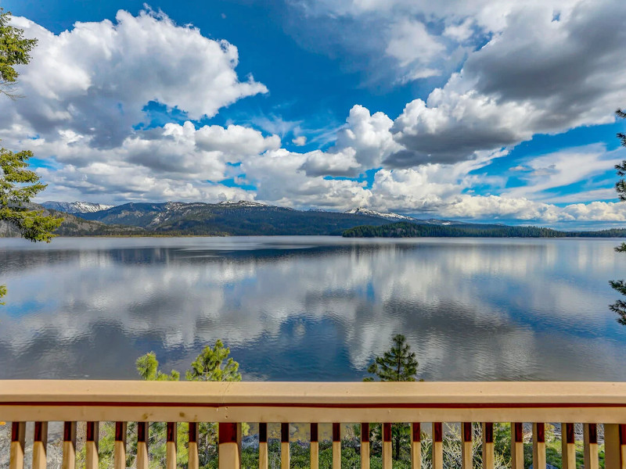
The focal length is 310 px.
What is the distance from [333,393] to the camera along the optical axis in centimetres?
198

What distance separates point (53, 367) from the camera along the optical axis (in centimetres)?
2372

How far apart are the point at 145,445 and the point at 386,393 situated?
1.59 m

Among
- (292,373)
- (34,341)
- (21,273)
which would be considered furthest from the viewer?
(21,273)

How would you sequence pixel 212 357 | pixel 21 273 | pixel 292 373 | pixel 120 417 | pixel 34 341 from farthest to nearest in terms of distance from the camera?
pixel 21 273, pixel 34 341, pixel 292 373, pixel 212 357, pixel 120 417

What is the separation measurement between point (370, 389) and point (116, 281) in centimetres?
6802

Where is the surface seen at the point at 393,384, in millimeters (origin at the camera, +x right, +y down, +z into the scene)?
(548, 1020, 2119)

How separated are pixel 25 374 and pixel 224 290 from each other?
29.2m

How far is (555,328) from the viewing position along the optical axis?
32.5 m

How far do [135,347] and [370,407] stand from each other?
1257 inches

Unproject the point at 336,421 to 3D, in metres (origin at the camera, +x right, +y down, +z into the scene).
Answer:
(0.15, 1.20, 2.01)

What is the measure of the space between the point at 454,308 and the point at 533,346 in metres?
11.9

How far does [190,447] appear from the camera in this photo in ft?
6.64

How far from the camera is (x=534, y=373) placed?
2336 cm

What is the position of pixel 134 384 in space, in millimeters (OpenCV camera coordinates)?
(-1158, 976, 2027)

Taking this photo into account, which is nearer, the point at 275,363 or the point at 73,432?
the point at 73,432

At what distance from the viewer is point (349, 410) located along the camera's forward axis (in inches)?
80.0

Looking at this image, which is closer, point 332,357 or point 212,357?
point 212,357

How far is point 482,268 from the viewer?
75500 millimetres

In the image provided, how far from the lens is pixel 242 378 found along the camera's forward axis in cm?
2158

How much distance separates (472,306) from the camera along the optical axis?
41062mm

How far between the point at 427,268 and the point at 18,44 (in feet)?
250

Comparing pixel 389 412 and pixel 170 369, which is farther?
pixel 170 369
